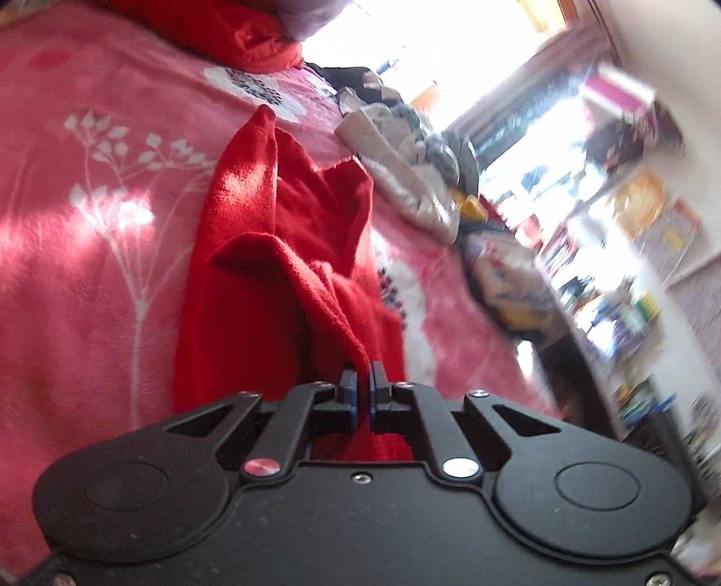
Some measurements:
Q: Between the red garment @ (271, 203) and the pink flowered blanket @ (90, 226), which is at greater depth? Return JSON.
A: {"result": "red garment"}
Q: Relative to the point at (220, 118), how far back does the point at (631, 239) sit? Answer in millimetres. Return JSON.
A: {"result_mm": 1175}
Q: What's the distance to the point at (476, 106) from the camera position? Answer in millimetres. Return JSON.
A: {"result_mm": 2021}
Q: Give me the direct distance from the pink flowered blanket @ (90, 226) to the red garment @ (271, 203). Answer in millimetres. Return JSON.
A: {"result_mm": 145}
